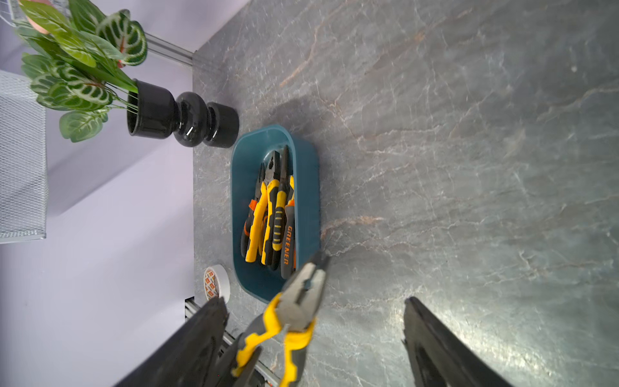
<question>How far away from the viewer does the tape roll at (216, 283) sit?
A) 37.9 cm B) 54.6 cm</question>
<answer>B</answer>
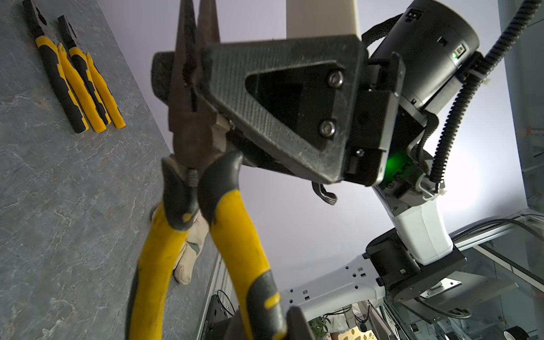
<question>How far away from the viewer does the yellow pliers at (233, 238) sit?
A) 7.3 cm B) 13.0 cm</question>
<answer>A</answer>
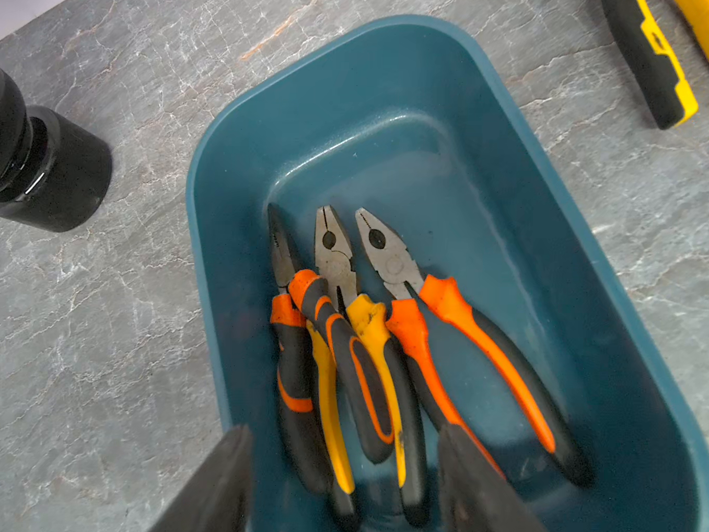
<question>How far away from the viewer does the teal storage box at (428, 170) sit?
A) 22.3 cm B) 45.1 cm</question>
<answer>A</answer>
